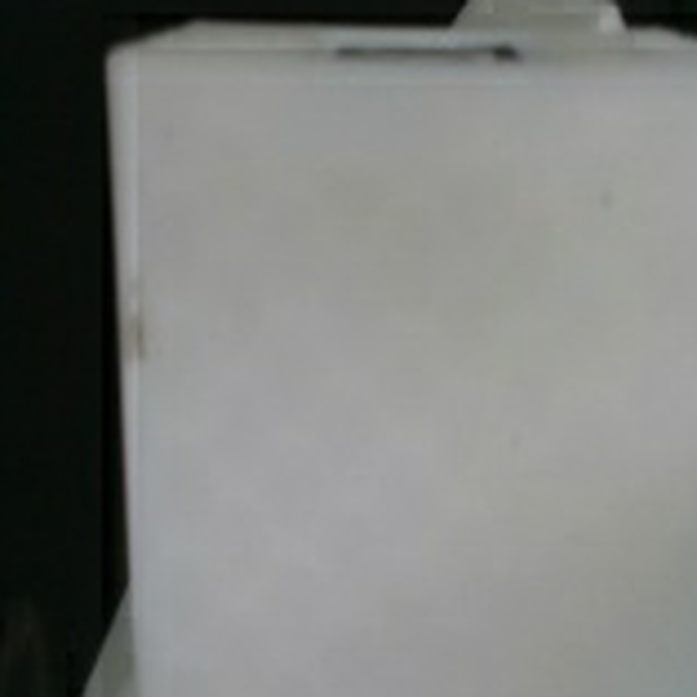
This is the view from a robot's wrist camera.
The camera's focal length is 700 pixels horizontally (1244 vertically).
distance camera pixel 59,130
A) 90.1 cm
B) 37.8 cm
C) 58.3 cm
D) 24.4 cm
D
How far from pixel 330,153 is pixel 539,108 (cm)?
1.8 cm
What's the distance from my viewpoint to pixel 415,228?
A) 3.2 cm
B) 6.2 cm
B
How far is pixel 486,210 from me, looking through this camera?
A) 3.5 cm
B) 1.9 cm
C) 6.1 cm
C
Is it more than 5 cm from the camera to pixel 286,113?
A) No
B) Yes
B
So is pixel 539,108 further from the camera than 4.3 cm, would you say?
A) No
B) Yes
B
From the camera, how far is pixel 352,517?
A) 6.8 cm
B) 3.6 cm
A
